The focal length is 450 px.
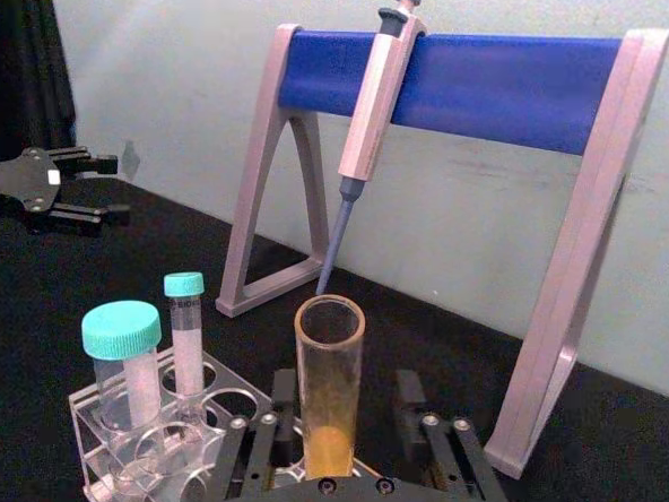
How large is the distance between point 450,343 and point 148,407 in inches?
11.54

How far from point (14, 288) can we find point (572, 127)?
533 millimetres

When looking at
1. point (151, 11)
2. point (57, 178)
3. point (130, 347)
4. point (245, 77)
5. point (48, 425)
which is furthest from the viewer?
point (151, 11)

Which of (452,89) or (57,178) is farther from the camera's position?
(57,178)

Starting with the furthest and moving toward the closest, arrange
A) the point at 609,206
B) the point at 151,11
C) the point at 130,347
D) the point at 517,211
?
the point at 151,11, the point at 517,211, the point at 609,206, the point at 130,347

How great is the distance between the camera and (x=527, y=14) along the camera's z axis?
367 mm

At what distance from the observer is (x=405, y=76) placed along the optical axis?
0.32 meters

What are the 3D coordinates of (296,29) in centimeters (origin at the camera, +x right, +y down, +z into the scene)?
(-3.4, -19.6, 38.9)

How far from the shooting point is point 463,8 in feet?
1.30

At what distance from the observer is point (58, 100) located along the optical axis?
2.822ft

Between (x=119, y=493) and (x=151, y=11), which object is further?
(x=151, y=11)

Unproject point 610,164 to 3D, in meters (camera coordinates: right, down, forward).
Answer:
(0.154, -0.048, 0.249)

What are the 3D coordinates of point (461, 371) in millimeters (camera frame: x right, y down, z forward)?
(110, 105, 389)

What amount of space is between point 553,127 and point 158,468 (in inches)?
11.18

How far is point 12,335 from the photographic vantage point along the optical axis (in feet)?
1.28

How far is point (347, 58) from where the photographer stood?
13.92 inches

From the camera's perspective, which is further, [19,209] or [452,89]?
[19,209]

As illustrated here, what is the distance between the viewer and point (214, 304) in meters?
0.46

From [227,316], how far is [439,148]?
269 mm

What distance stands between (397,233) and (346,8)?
24.7 cm

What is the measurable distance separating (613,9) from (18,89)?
3.146 feet

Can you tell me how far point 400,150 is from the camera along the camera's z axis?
1.552 ft

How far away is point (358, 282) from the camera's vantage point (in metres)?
0.53
